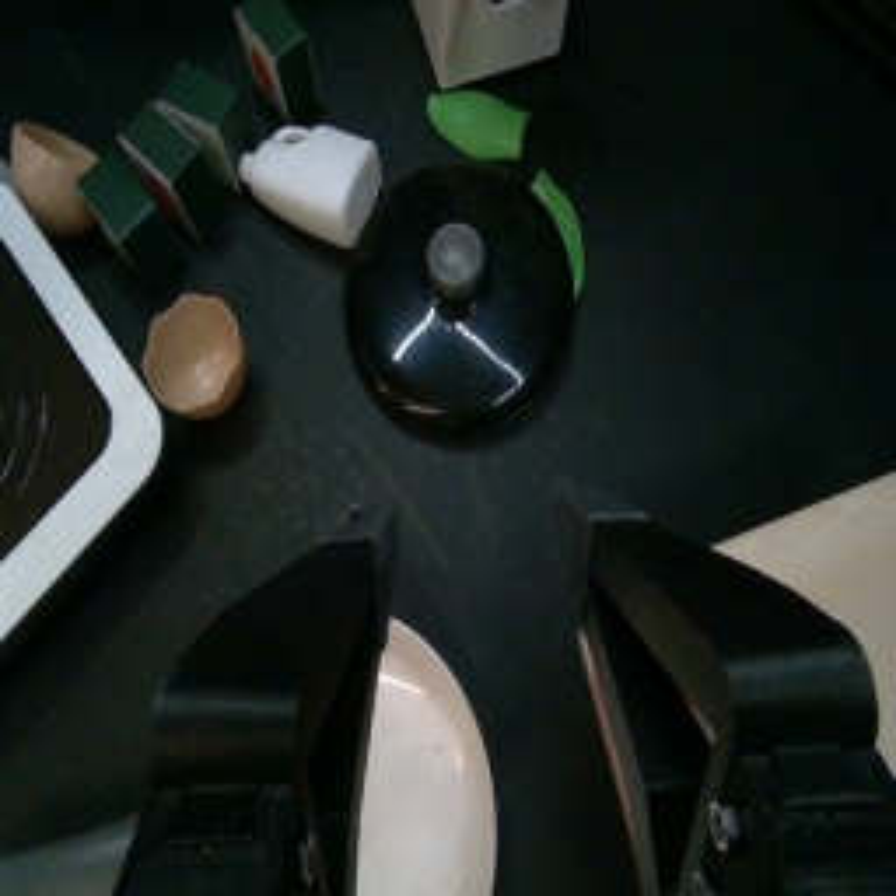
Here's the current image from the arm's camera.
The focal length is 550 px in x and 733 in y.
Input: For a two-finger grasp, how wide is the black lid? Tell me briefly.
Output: Measured across, the black lid comes to 10.2 centimetres.
